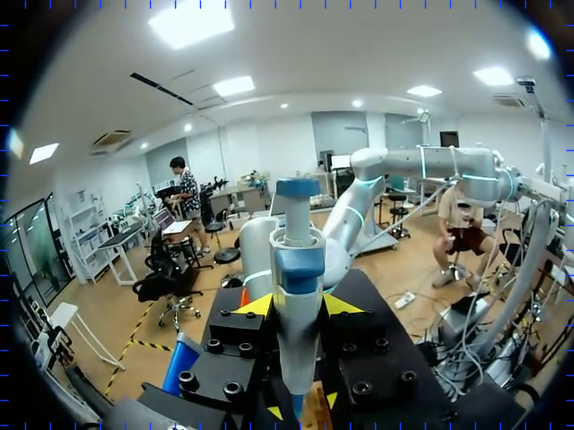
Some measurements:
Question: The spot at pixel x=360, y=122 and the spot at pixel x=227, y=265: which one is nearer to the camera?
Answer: The spot at pixel x=227, y=265.

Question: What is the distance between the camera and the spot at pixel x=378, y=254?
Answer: Roughly 2.26 metres from the viewpoint.

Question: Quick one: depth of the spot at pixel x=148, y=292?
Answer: Roughly 1.25 metres.

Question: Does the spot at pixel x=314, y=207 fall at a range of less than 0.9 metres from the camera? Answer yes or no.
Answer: no

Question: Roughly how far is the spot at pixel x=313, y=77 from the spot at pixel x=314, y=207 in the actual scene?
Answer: Roughly 2.38 metres.

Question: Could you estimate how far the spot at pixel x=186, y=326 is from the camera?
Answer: 1.44 metres, roughly.

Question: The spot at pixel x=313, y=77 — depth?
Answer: The depth is 2.50 metres.

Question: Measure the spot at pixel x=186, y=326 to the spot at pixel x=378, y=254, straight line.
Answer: Looks like 2.36 metres.

